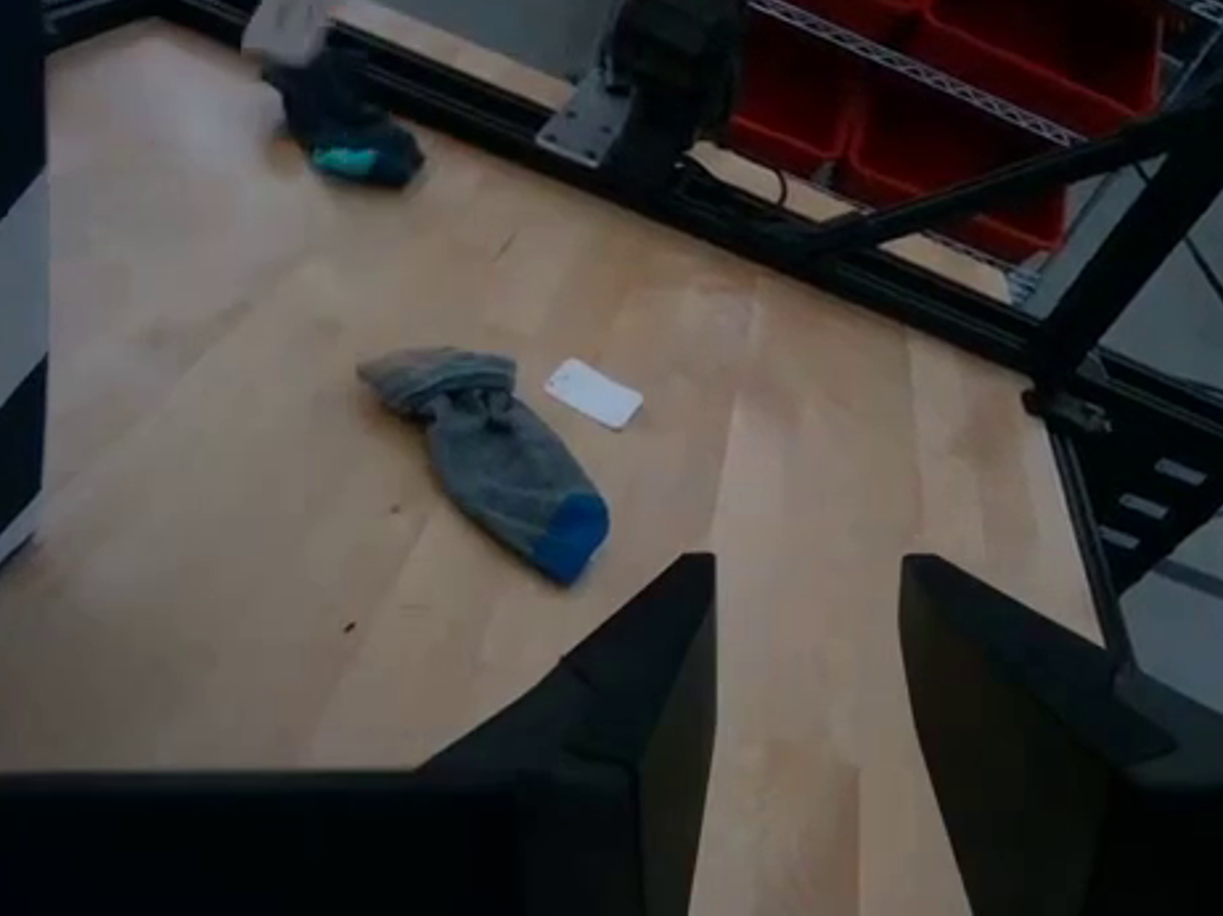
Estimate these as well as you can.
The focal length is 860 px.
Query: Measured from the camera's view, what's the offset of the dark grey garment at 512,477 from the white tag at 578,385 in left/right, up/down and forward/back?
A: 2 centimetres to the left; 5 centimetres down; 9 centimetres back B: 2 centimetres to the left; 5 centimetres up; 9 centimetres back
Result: A: 2 centimetres to the left; 5 centimetres down; 9 centimetres back
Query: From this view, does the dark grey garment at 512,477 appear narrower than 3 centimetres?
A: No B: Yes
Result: A: No
